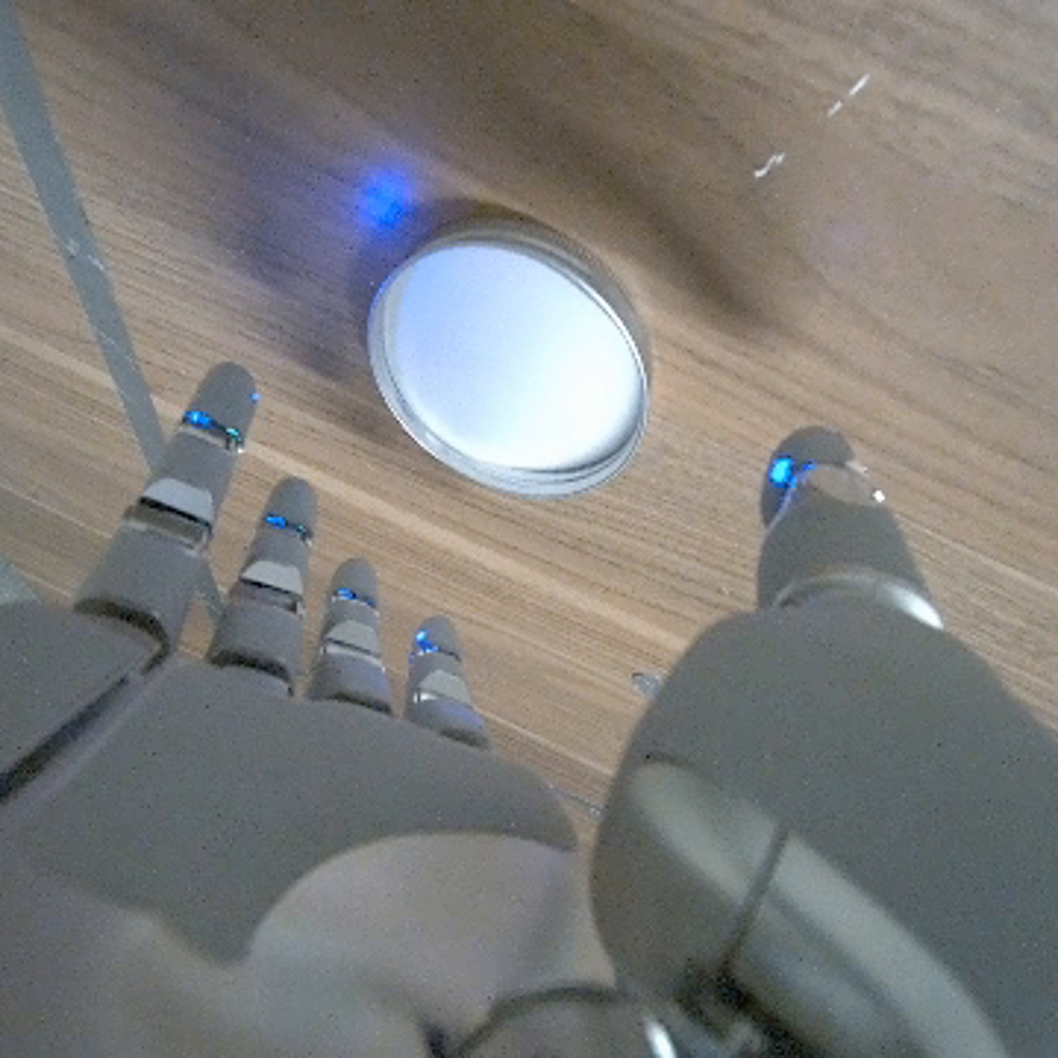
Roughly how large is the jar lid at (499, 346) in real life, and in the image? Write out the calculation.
Real size: about 8.0 cm
Edge pixels: (410, 257), (622, 469)
Size in the image = sqrt((622 - 410)^2 + (469 - 257)^2) = 300 px
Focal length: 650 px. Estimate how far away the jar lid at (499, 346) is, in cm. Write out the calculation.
Distance from the camera = focal length * real size / size in the image = 650 * 8.0 / 300 = 17.3 cm
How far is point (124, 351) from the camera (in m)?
0.261
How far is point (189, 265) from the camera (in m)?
0.212
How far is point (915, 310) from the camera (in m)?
0.141
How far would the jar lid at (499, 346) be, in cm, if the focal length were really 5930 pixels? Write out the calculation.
Distance from the camera = focal length * real size / size in the image = 5930 * 8.0 / 300 = 158.1 cm
